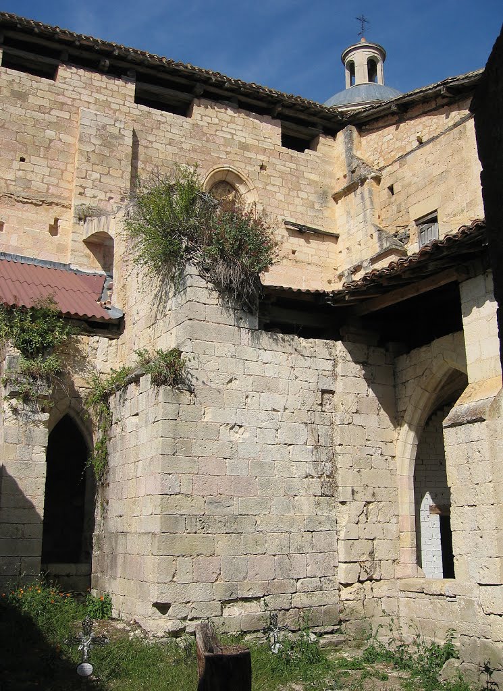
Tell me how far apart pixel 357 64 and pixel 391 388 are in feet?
69.9

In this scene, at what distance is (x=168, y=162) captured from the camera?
1606cm

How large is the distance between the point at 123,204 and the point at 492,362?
8887 millimetres

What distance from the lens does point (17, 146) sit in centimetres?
1449

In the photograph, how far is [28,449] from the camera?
9.84m

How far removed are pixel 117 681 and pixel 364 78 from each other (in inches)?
1013

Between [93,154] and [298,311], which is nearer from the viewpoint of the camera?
[298,311]

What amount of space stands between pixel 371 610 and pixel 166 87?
1230 cm

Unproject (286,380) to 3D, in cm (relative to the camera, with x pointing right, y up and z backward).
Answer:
(46, -47, -972)

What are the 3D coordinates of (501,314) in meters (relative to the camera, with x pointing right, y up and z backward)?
(0.68, 0.08, -2.00)

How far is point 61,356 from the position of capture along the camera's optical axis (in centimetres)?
1073

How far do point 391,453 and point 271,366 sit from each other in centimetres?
222

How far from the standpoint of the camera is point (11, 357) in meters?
10.1

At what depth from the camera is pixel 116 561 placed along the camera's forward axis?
9.48m

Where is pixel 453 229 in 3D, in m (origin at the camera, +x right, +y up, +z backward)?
(4.12, 2.38, -15.05)

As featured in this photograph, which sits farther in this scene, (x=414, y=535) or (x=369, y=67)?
(x=369, y=67)

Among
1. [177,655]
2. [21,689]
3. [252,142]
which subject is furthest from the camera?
[252,142]

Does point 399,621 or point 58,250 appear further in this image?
point 58,250

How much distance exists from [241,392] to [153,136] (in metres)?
8.68

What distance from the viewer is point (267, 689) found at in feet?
24.0

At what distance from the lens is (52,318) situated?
10633 millimetres

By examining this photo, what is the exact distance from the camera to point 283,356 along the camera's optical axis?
384 inches

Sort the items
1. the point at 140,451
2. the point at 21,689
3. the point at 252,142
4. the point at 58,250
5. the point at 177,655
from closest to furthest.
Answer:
the point at 21,689, the point at 177,655, the point at 140,451, the point at 58,250, the point at 252,142
